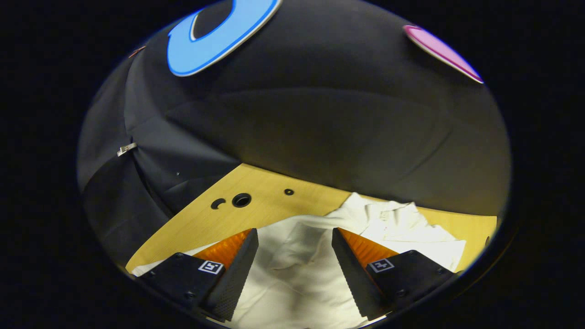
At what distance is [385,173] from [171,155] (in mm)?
700

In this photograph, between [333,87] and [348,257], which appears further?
[333,87]

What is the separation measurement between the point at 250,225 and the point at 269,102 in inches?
10.95

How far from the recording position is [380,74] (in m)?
0.099

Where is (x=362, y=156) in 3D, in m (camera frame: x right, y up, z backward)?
(0.112, 0.021, -0.219)

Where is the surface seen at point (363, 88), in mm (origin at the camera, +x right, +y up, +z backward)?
(76, 98, -124)

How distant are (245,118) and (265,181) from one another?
0.722 ft

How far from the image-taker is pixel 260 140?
0.966 ft

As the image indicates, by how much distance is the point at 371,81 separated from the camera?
0.111 m

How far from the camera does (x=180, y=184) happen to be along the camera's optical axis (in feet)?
1.826

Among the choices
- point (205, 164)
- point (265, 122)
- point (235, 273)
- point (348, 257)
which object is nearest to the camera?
point (235, 273)

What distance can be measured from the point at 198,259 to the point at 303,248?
0.183m

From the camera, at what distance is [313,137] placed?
0.748ft

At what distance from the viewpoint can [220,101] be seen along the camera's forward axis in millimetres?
231

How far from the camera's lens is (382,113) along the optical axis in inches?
5.45

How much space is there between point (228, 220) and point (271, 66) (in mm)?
353

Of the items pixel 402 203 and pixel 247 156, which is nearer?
pixel 402 203

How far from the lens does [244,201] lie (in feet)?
1.164

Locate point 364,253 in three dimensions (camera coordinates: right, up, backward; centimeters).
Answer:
(5.4, -7.3, -8.5)

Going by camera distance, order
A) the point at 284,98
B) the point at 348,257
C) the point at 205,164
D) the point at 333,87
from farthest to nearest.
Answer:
the point at 205,164
the point at 284,98
the point at 333,87
the point at 348,257

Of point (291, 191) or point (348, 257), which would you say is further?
point (291, 191)

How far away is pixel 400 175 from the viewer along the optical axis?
0.689ft

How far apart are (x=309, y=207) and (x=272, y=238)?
0.383ft
